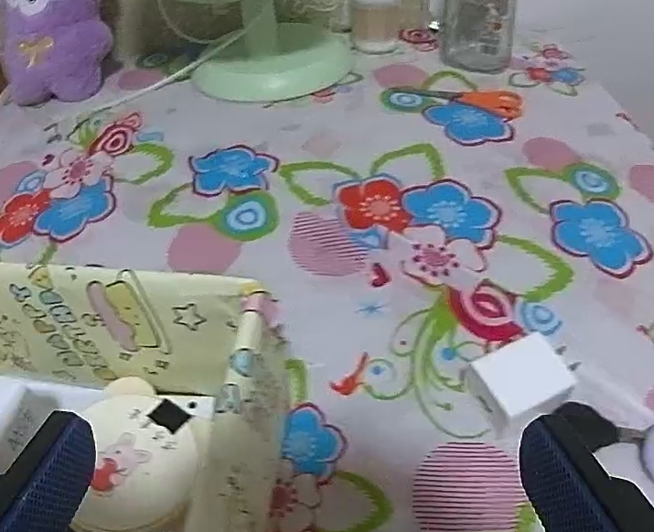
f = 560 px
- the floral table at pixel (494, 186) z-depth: 417 mm
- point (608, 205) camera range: 397 mm
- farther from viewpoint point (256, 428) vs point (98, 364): point (98, 364)
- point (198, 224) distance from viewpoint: 397 mm
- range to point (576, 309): 326 mm
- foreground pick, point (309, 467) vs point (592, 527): point (592, 527)
